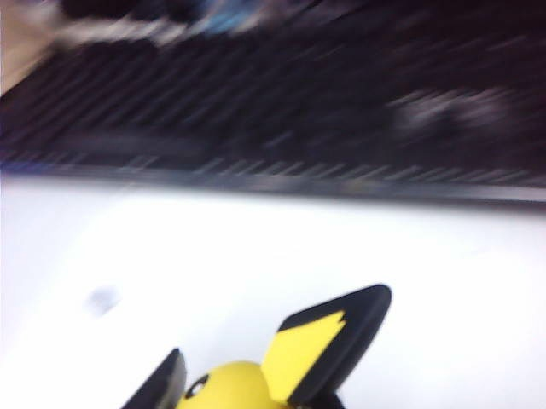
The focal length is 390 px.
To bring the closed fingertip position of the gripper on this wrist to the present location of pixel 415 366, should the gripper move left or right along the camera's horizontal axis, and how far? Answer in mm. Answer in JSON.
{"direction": "right", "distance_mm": 69}

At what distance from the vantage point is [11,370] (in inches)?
7.79

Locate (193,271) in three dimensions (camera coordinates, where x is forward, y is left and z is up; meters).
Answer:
(0.218, 0.047, -0.038)

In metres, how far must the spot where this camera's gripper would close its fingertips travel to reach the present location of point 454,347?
0.12

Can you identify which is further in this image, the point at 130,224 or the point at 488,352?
the point at 130,224

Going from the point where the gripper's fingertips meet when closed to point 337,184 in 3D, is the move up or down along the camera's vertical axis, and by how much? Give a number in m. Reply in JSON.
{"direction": "up", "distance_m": 0.047}

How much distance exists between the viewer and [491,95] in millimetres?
211

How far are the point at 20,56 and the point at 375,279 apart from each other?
0.32m

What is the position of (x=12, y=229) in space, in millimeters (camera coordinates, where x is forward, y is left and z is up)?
(260, 178, -18)

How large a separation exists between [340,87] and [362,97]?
0.02 m

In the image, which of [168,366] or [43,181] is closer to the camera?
[168,366]

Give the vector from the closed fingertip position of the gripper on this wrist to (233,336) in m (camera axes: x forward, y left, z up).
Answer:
(0.095, 0.013, -0.028)

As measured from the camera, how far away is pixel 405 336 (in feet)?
0.58

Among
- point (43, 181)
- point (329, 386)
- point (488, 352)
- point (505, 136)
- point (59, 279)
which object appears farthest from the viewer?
point (43, 181)

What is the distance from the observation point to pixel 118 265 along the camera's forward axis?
0.23 metres

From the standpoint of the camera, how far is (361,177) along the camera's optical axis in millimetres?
208

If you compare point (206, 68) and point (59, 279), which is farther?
point (206, 68)

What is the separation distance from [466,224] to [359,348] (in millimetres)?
158

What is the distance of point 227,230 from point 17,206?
0.521ft

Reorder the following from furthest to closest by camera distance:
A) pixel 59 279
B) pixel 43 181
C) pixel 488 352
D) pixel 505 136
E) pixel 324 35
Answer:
pixel 43 181
pixel 324 35
pixel 59 279
pixel 505 136
pixel 488 352

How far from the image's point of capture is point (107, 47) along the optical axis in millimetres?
310

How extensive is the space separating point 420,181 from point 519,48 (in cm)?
10.1

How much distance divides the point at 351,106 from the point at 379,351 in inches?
5.12

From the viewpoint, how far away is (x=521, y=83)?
208mm

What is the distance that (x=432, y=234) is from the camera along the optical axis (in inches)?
8.21

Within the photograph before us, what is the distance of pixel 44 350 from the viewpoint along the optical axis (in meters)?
0.20

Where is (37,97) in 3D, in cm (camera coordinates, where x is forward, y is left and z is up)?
(29.1, 17.9, 7.9)
